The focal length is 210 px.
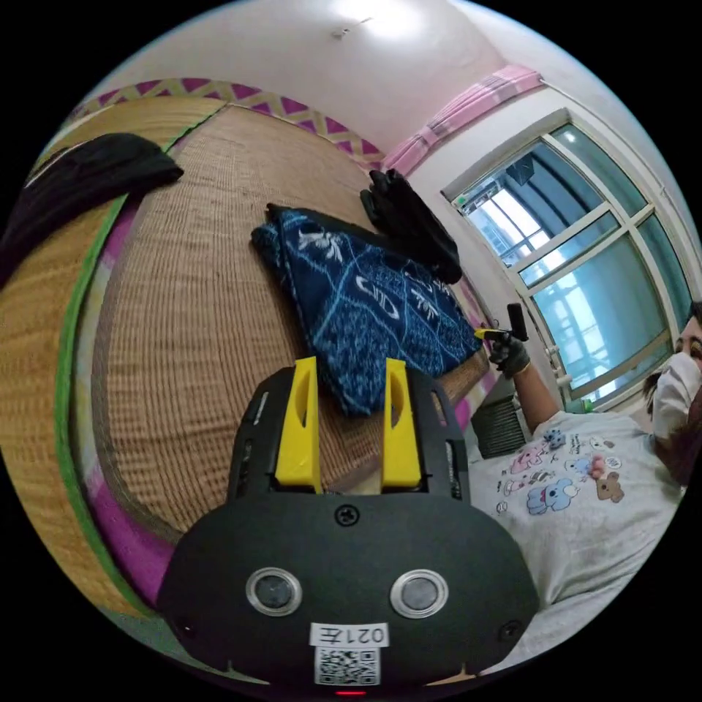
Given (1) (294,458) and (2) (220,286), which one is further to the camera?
(2) (220,286)

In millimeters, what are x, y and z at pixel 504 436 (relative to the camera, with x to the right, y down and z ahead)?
(1075, 557, 1167)

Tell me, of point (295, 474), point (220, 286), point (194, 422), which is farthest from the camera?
point (220, 286)

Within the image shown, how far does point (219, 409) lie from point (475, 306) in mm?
1309

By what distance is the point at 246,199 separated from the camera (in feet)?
0.920

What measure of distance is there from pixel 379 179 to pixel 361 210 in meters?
0.141

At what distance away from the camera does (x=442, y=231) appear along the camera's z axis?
595mm

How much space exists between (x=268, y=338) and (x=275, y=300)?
58 mm

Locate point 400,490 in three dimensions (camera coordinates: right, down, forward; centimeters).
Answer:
(1.6, 4.5, 6.1)

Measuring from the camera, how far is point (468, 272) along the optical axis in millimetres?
1305

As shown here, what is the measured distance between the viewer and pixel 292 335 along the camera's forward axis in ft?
0.785

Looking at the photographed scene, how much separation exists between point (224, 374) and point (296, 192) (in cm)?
46.9

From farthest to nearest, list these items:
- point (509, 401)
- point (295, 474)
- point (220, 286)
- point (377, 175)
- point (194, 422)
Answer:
point (509, 401) → point (377, 175) → point (220, 286) → point (194, 422) → point (295, 474)

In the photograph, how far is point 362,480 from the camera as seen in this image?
216mm

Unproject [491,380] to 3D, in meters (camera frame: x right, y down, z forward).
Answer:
(0.559, 0.093, 0.716)

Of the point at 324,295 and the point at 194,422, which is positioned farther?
the point at 324,295

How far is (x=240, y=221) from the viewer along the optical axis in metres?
0.254

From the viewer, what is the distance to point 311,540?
0.130 ft

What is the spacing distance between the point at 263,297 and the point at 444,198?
1.859m

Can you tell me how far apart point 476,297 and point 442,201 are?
888 mm

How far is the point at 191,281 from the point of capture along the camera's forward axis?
0.178 meters

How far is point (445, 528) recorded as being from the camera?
41mm

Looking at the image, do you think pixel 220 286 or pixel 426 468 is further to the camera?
pixel 220 286
